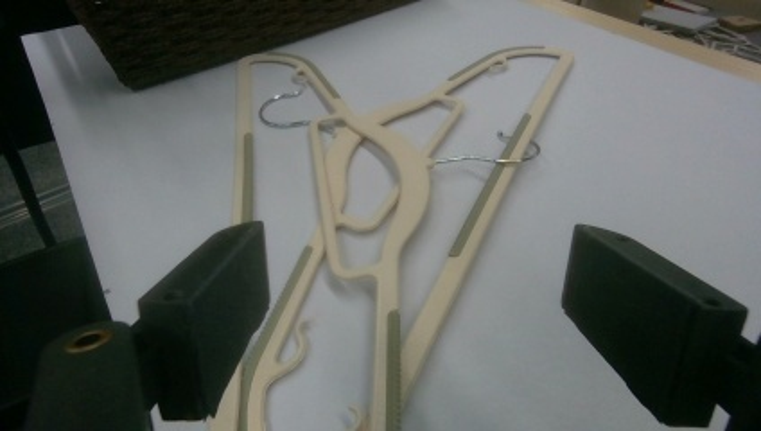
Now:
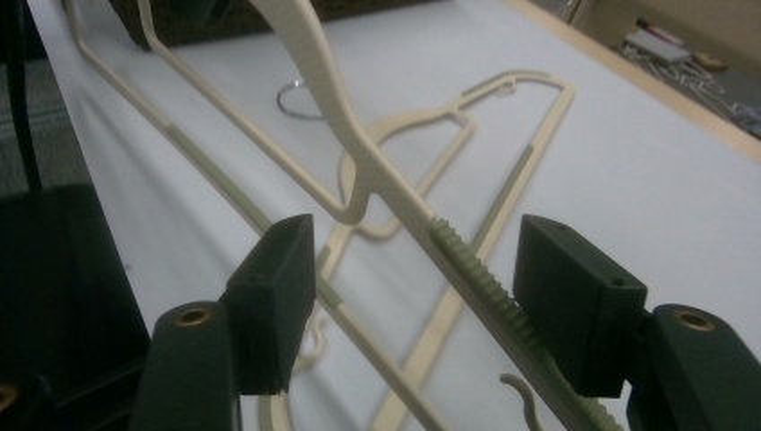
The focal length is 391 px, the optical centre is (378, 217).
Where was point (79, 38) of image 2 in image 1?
[77, 92]
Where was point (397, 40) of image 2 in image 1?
[379, 42]
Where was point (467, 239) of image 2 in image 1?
[464, 219]
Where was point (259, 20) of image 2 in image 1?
[238, 45]
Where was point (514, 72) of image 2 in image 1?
[503, 51]
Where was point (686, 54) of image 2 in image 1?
[712, 20]
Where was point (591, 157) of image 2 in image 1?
[599, 117]
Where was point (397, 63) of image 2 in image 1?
[380, 63]
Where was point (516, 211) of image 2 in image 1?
[517, 183]
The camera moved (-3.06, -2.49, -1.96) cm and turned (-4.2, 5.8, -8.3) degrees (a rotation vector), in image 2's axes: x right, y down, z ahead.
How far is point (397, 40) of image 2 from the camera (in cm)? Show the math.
In image 1: (379, 42)
Lens distortion: small
Without the rotation = (379, 42) rotated by (4.2, -5.8, 8.3) degrees = (367, 5)
Disparity in y = 5 − 40 = -35 px
Pixels from centre = 5 − 217 = -212 px
Depth = (focal length × move down − pixels from centre × move ahead) / disparity = (391 × (-2.49) − (-212) × (-1.96)) / (-35) = (-973.59 − 415.52) / (-35) = -1389.11 / (-35) = 39.7 cm
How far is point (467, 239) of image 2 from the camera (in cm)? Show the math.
In image 1: (464, 219)
Lens distortion: small
Without the rotation = (464, 219) rotated by (4.2, -5.8, 8.3) degrees = (424, 200)
Disparity in x = 424 − 467 = -43 px
Pixels from centre = 424 − 378 = 46 px
Depth = (focal length × move right − pixels from centre × move ahead) / disparity = (391 × (-3.06) − 46 × (-1.96)) / (-43) = (-1196.46 − (-90.16)) / (-43) = -1106.3 / (-43) = 25.7 cm
